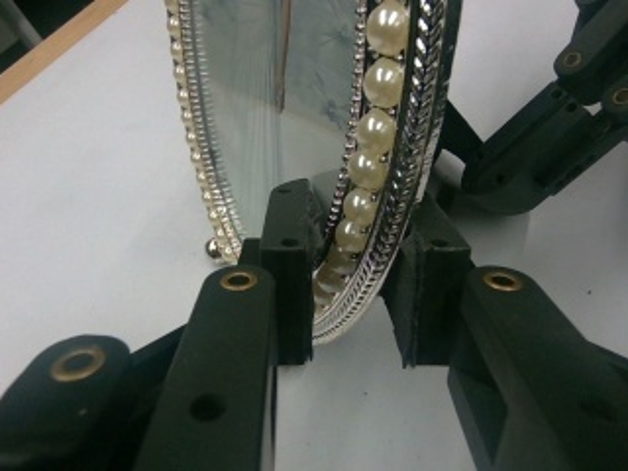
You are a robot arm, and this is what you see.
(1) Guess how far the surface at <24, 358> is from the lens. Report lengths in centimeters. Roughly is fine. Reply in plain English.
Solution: Roughly 18 centimeters.
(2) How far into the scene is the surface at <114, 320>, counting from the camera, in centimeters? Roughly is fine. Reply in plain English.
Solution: Roughly 18 centimeters from the viewpoint.
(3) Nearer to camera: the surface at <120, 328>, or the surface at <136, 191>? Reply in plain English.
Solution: The surface at <120, 328> is closer to the camera.
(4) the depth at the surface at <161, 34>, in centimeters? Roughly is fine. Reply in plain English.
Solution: 34 centimeters.
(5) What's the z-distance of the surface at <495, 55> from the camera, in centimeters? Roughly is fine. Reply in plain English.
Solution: 24 centimeters or so.
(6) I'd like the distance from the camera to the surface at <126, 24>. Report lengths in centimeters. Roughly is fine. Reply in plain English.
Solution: Looks like 37 centimeters.
